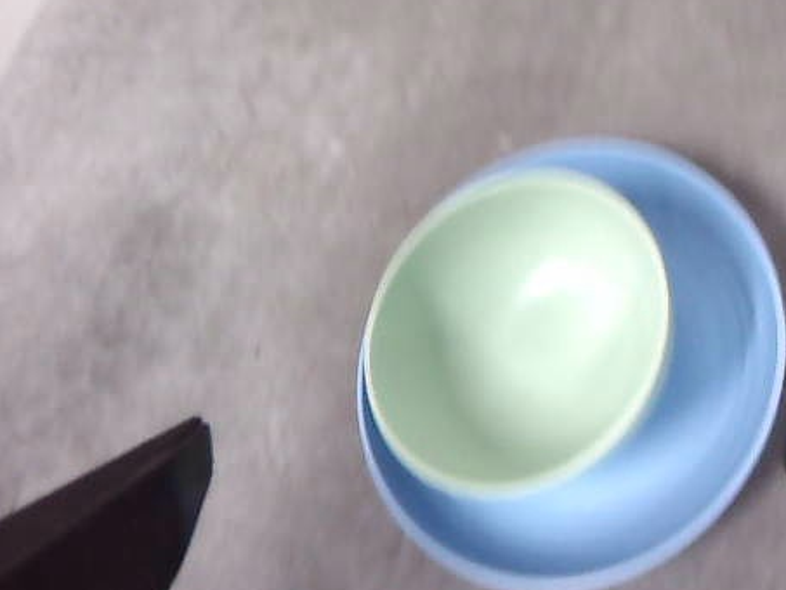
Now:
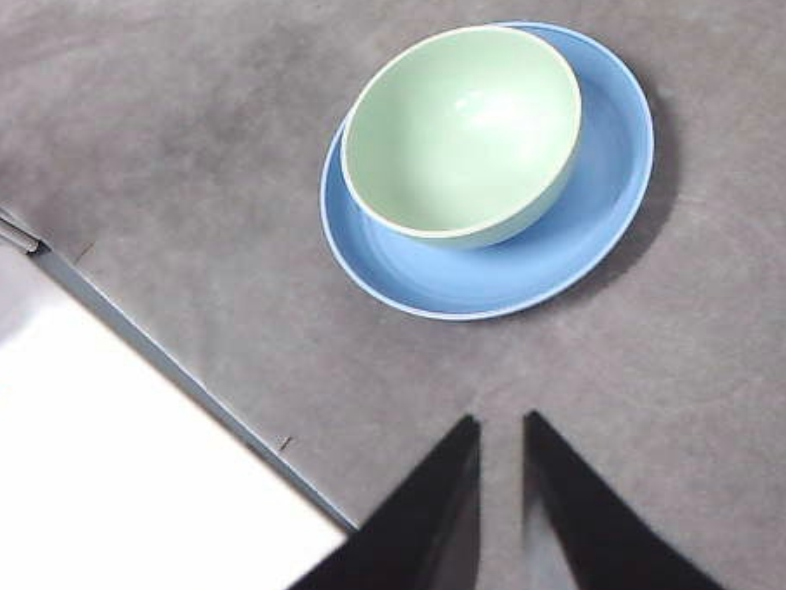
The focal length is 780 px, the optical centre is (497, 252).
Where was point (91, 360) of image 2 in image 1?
out of view
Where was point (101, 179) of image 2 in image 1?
[12, 428]
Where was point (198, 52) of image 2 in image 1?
[75, 267]
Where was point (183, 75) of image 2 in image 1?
[65, 295]
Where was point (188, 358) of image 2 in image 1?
out of view
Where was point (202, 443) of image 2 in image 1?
out of view
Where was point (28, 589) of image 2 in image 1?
out of view
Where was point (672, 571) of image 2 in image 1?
on the gripper
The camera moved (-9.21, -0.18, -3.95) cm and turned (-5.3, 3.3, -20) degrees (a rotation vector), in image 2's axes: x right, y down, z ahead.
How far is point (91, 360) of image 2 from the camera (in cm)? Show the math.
In image 1: out of view, so can't triangulate
Depth ≈ 49.0 cm
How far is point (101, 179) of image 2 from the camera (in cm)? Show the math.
In image 1: (12, 428)
Lens distortion: small
Without the rotation = (12, 428) rotated by (5.3, -3.3, 20) degrees = (-68, 171)
Parallax in x = -68 - 101 = -169 px
Pixels from centre = -68 - 497 = -565 px
Depth = (focal length · move right - pixels from centre · move ahead) / parallax = (780 · (-9.21) - (-565) · (-3.95)) / (-169) = (-7183.8 - 2231.75) / (-169) = -9415.55 / (-169) = 55.7 cm
